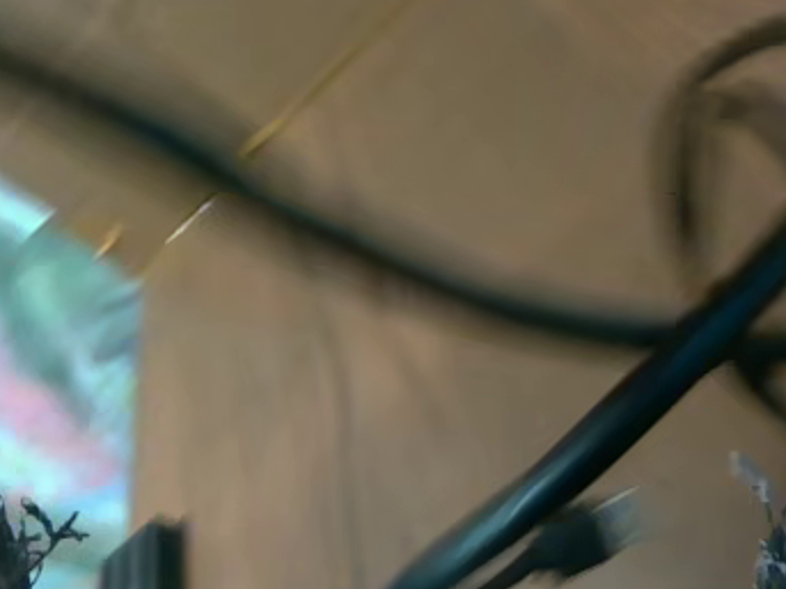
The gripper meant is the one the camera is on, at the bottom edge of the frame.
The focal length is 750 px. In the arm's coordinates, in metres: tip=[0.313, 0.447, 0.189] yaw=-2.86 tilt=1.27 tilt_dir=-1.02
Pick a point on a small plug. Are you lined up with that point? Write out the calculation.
Small plug: pixel (580, 542)
Spot straight below the gripper: below the picture
Error right in the picture ≈ -0.060 m
Error up in the picture ≈ 0.090 m
Picture right, in the arm's axes = (cos(yaw), sin(yaw)) = (cos(-2.86), sin(-2.86)) = (-0.961, -0.278)
Picture up, in the arm's axes = (-sin(yaw), cos(yaw)) = (0.278, -0.961)
Move = error right * picture right + error up * picture up = -0.060 * (-0.961, -0.278) + 0.090 * (0.278, -0.961) = (0.083, -0.070) m
New position = tip + move = (0.313, 0.447) + (0.083, -0.070) = (0.396, 0.377) m
Distance to move = sqrt(0.083^2 + (-0.070)^2) = 0.109 m
Lined up (within 0.02 m)? 0.109 >= 0.02, so no
